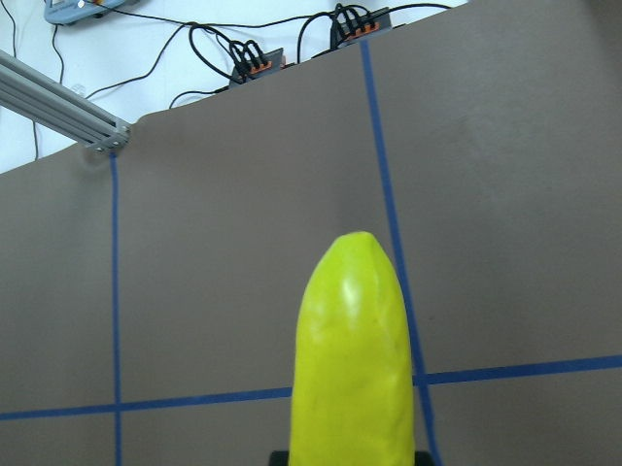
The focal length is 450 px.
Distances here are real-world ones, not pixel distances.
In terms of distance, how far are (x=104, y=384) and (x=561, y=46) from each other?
674 millimetres

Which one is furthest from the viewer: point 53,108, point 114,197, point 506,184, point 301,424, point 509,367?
point 114,197

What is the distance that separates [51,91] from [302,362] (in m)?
0.57

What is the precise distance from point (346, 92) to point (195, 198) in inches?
9.45

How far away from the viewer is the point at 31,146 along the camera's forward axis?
938mm

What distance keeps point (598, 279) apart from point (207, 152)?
47.4cm

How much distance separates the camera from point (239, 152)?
58.9cm

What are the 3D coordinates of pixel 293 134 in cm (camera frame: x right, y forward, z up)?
(-2.3, 56.3, 12.2)

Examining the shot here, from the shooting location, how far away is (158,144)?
2.128 feet

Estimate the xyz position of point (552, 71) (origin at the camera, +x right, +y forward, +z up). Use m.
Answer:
(0.246, 0.456, 0.163)

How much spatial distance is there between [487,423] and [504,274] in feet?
0.46

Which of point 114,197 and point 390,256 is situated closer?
point 390,256

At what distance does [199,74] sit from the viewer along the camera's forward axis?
0.79m

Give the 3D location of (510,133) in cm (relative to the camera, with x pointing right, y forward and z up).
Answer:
(20.4, 45.9, 10.0)

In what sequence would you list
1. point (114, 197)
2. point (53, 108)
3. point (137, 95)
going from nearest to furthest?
point (53, 108) → point (114, 197) → point (137, 95)

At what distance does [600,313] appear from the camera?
0.39 meters

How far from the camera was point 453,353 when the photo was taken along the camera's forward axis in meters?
0.43

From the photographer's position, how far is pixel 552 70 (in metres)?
0.46

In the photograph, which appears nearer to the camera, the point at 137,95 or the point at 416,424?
the point at 416,424

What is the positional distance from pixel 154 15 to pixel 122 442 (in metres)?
0.76

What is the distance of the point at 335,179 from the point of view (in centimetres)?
52.6

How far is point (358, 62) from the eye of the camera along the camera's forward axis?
1.798 feet

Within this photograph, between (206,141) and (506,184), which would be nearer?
(506,184)
